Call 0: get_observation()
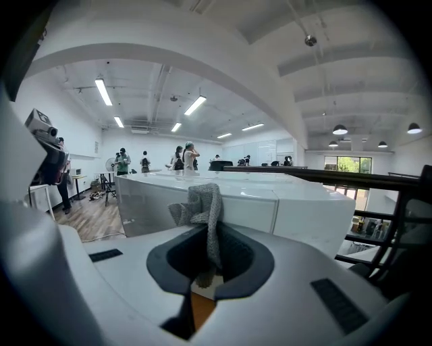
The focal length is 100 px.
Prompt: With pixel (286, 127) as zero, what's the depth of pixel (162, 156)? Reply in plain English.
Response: Roughly 2.91 m farther from the camera.

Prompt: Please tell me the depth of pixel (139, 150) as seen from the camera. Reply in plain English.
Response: 4.76 m or so.

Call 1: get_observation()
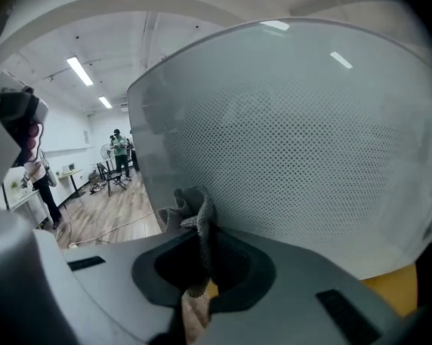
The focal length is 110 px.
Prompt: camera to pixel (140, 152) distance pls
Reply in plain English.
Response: Roughly 0.11 m.

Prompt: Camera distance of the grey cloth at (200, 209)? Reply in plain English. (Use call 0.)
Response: Looks like 0.11 m.

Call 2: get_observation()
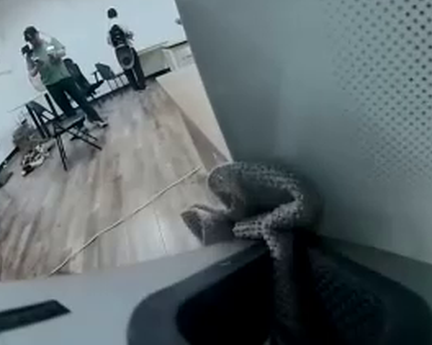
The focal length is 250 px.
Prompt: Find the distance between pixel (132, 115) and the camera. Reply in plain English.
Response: 3.65 m from the camera.

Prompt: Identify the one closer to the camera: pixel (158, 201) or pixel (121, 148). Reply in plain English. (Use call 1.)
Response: The nearer one is pixel (158, 201).

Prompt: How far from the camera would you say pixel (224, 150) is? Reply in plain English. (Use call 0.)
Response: It's roughly 6.53 m from the lens.

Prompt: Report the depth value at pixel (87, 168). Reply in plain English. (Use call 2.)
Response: Depth: 2.57 m.

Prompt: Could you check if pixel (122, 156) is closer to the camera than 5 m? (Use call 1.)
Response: yes

